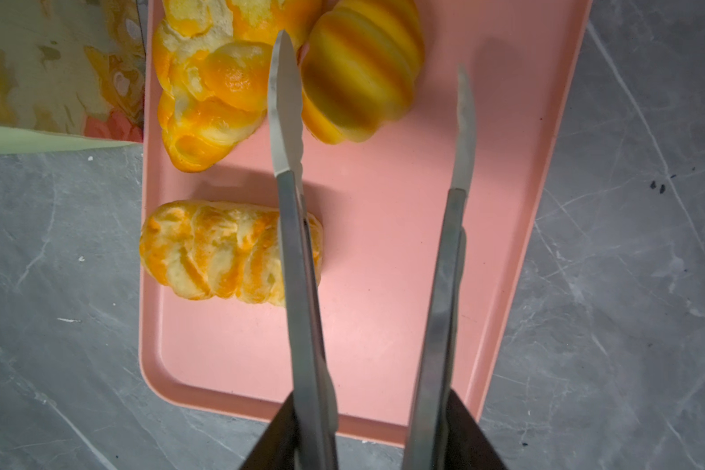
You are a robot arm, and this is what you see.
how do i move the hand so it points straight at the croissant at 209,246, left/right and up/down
Left by 0.09 m, then up by 0.00 m
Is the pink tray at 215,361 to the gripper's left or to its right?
Left
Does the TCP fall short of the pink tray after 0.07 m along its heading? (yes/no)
Yes
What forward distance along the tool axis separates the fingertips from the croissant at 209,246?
0.10 m
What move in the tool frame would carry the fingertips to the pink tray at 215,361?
Left by 0.12 m, then down by 0.11 m, then forward by 0.11 m
